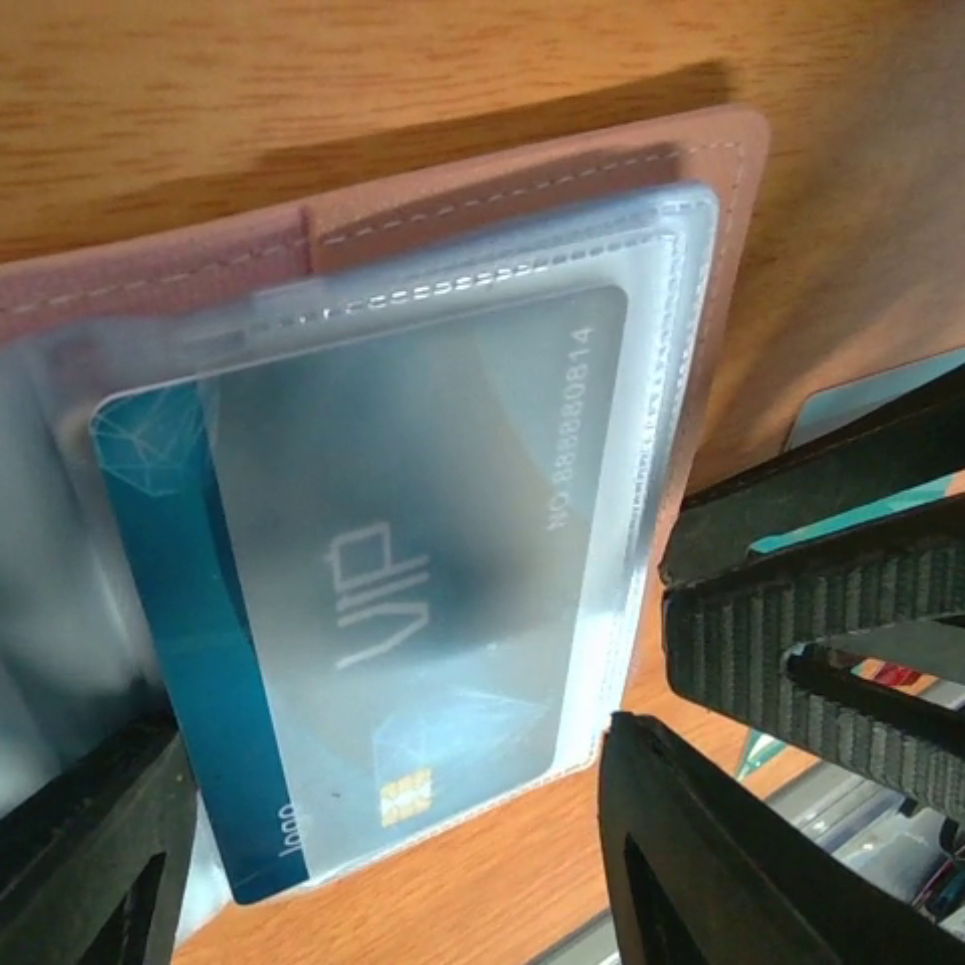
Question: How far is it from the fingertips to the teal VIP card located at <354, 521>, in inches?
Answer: 1.3 inches in a straight line.

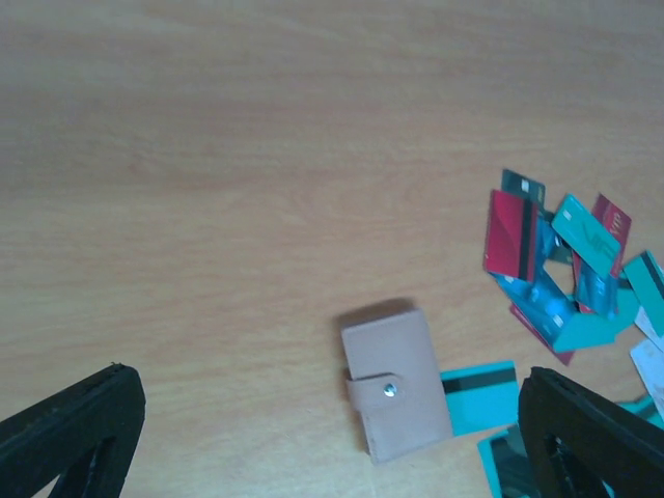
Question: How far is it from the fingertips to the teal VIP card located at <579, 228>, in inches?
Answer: 17.1 inches in a straight line.

